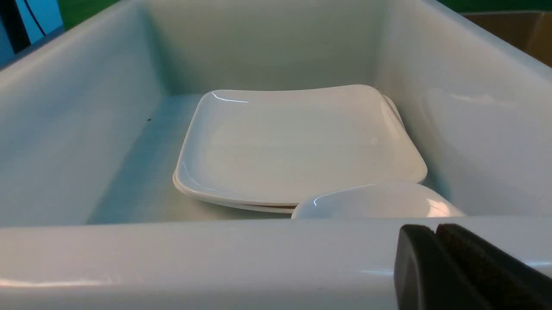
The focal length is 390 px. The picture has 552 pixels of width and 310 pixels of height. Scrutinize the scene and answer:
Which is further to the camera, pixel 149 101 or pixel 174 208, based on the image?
pixel 149 101

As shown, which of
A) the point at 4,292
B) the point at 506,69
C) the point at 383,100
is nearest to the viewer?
the point at 4,292

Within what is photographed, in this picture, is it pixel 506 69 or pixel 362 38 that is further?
pixel 362 38

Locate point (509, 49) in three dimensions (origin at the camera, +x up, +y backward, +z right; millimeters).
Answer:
(87, -306, 181)

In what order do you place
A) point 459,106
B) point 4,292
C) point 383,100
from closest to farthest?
1. point 4,292
2. point 459,106
3. point 383,100

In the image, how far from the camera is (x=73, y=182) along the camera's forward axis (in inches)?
13.59

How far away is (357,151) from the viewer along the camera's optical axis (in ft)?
1.312

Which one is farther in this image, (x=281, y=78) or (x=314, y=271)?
(x=281, y=78)

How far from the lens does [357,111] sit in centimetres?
47.2

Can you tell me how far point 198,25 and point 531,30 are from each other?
51.0 cm

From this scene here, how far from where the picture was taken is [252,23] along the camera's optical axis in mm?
545

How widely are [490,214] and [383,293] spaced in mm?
224

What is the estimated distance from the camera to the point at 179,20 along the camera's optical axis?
21.28 inches

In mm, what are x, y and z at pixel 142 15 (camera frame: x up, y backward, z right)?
(191, -517, -179)

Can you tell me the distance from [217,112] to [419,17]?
0.269 meters

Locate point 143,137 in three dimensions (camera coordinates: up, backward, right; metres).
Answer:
(0.027, -0.490, -0.169)

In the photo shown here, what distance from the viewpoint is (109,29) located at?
0.425 metres

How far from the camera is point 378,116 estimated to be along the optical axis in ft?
1.510

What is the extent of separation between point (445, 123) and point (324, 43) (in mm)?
238

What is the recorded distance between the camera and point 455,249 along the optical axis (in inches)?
3.92

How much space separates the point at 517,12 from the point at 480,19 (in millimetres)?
56

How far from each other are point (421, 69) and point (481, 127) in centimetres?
14.8

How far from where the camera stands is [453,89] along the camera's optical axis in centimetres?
37.8
